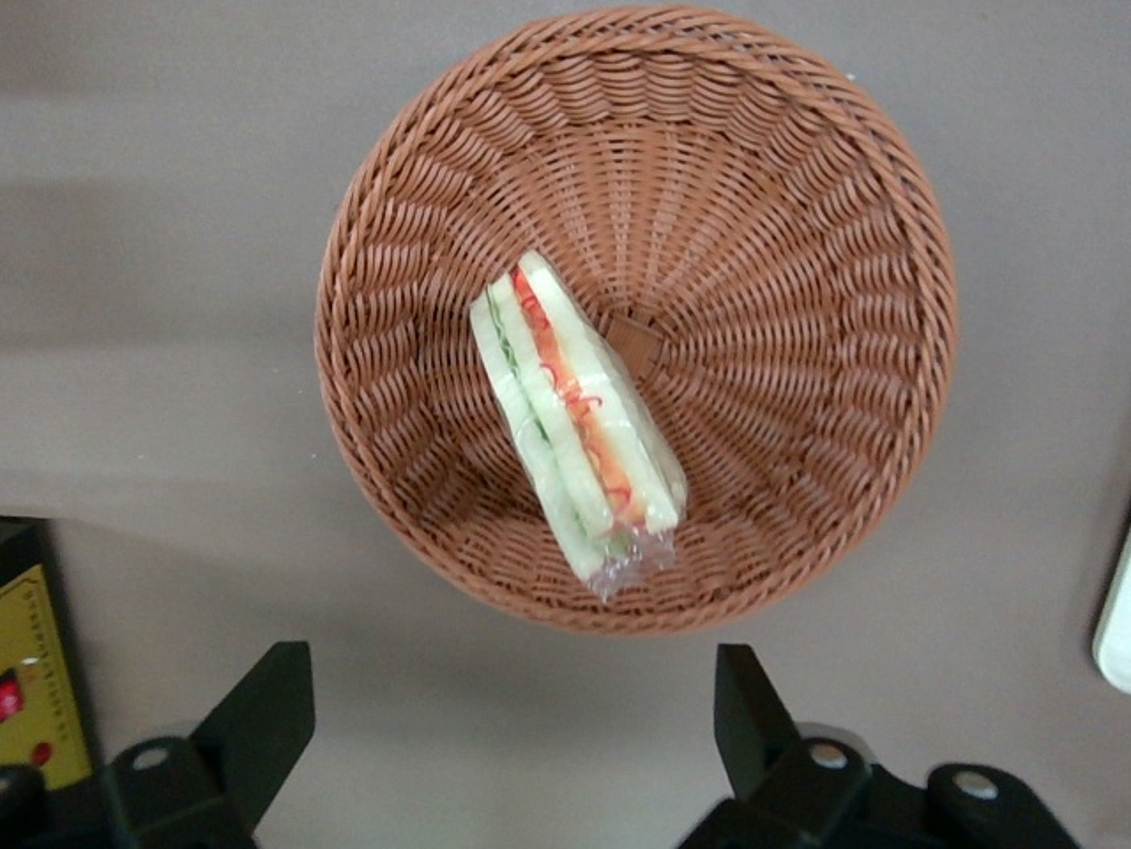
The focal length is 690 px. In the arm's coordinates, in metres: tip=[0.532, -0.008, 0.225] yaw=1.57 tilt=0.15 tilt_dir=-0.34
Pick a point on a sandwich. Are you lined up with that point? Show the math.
Sandwich: pixel (575, 416)
Spot straight below the gripper: (553, 470)
Offset right in the picture ≈ 0.009 m
Offset up in the picture ≈ 0.020 m
Picture right, in the arm's axes = (cos(yaw), sin(yaw)) = (cos(1.57), sin(1.57)) = (0.001, 1.000)
Picture up, in the arm's axes = (-sin(yaw), cos(yaw)) = (-1.000, 0.001)
Move = offset right · picture right + offset up · picture up = 0.009 · (0.001, 1.000) + 0.020 · (-1.000, 0.001) = (-0.020, 0.009) m
New position = tip + move = (0.532, -0.008) + (-0.020, 0.009) = (0.512, 0.001) m
Length of the move = √((-0.020)² + 0.009²) = 0.022 m
Lined up (within 0.02 m)? 0.022 ≥ 0.02, so no
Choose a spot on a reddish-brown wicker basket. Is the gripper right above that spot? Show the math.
Reddish-brown wicker basket: pixel (796, 266)
Spot straight below the gripper: (553, 470)
Offset right in the picture ≈ 0.115 m
Offset up in the picture ≈ 0.075 m
Picture right, in the arm's axes = (cos(yaw), sin(yaw)) = (cos(1.57), sin(1.57)) = (0.001, 1.000)
Picture up, in the arm's axes = (-sin(yaw), cos(yaw)) = (-1.000, 0.001)
Move = offset right · picture right + offset up · picture up = 0.115 · (0.001, 1.000) + 0.075 · (-1.000, 0.001) = (-0.075, 0.115) m
New position = tip + move = (0.532, -0.008) + (-0.075, 0.115) = (0.457, 0.107) m
Length of the move = √((-0.075)² + 0.115²) = 0.137 m
Lined up (within 0.02 m)? 0.137 ≥ 0.02, so no
